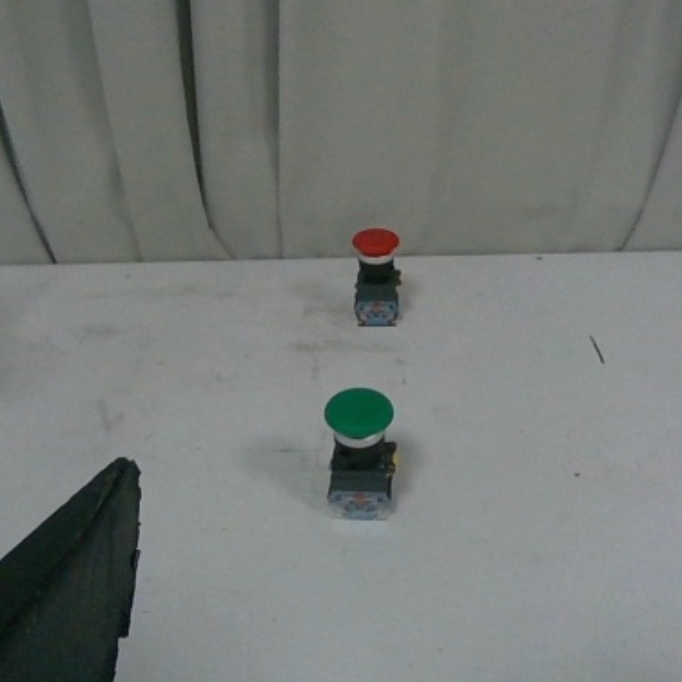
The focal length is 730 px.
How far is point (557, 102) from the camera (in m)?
0.602
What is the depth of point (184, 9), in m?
0.573
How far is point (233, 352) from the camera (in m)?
0.577
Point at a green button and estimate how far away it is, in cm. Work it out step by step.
Location: (360, 412)
Edges: (325, 413), (392, 413)
Apparent size = 392 - 325 = 67 px
Physical size ≈ 3.7 cm
Depth = focal length * physical size / apparent size = 730 * 3.7 / 67 = 40.3 cm
